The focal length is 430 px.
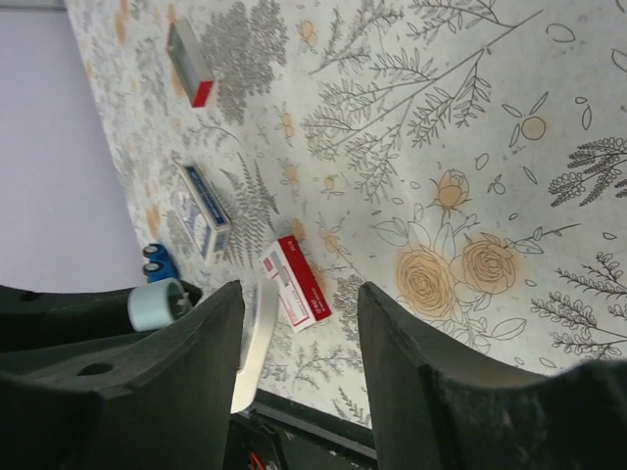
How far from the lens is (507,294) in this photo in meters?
0.195

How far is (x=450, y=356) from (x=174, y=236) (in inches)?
20.45

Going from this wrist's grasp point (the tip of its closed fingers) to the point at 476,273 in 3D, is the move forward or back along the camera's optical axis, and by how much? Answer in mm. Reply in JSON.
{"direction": "forward", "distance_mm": 56}

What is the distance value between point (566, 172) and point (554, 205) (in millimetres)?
14

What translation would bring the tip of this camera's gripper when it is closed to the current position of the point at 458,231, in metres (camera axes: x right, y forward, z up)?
(0.075, 0.058, 0.022)

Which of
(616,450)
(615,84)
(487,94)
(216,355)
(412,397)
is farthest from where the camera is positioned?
(487,94)

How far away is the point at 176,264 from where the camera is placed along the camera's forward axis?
58.4 centimetres

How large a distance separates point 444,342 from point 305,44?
22.1 centimetres

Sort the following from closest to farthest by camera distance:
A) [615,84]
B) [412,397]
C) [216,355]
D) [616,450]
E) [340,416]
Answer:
[616,450] → [412,397] → [216,355] → [615,84] → [340,416]

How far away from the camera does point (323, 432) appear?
1.219 feet

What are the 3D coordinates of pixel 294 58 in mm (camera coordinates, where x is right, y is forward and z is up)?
(-12, 271, 113)

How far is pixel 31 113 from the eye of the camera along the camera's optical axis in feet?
2.363

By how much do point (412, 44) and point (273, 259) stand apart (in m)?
0.184

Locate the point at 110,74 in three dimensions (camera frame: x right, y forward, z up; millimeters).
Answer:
(-298, 611, 235)

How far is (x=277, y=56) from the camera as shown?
284 mm

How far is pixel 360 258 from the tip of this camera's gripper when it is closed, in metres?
0.126

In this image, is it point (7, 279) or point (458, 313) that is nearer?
point (458, 313)

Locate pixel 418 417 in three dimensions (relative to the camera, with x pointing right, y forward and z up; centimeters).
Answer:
(1.7, 7.0, -3.0)

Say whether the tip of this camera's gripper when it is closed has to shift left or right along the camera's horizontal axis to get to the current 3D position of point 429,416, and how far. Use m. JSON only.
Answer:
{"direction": "right", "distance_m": 0.023}

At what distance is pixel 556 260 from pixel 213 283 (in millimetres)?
385

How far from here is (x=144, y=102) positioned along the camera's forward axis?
0.521 metres

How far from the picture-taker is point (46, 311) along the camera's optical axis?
18.2 cm

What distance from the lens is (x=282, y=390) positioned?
413mm

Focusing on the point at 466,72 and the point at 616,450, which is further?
the point at 466,72

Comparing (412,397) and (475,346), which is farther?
(475,346)

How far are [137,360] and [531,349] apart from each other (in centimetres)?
17.6

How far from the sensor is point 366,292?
0.135 metres
